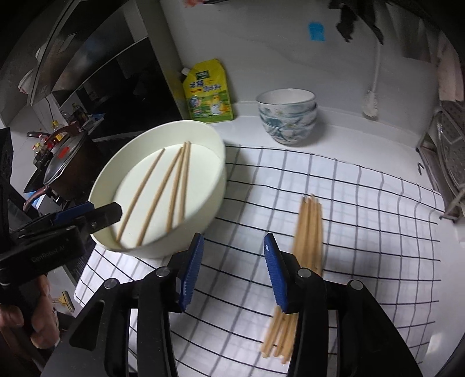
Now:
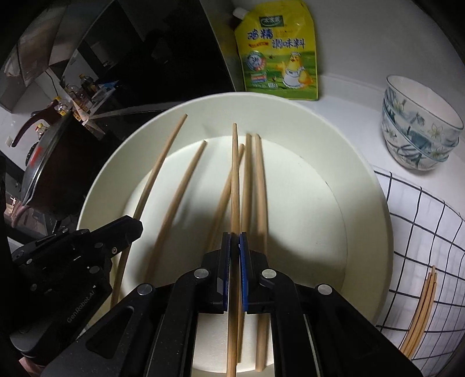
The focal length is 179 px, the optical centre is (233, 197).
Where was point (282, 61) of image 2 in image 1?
[209, 99]
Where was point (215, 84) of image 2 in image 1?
[172, 118]
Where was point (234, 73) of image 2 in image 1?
[183, 109]
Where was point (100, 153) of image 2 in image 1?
[102, 160]
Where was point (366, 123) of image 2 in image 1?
[262, 127]
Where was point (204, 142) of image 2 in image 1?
[163, 149]
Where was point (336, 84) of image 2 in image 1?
[245, 107]
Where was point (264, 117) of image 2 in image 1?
[190, 132]
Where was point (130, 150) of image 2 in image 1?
[124, 153]
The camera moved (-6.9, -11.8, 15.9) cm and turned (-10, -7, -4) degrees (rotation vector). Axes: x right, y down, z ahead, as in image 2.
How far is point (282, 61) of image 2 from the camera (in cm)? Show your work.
In image 1: (209, 99)
Lens distortion: too large to triangulate
Depth by eye ≈ 20.6 cm
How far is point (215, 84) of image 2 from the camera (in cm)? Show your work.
In image 1: (172, 118)
Lens distortion: too large to triangulate
Depth by eye ≈ 24.9 cm
